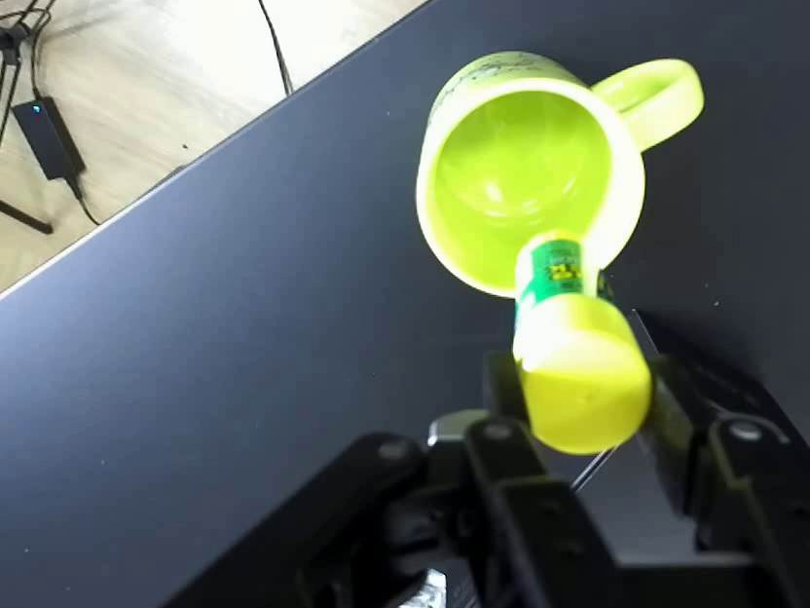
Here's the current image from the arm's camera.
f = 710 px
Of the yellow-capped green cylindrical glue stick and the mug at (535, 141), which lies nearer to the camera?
The yellow-capped green cylindrical glue stick
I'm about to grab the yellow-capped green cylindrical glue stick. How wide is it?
2.8 cm
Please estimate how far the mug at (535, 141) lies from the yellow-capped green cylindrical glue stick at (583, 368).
20.3 cm
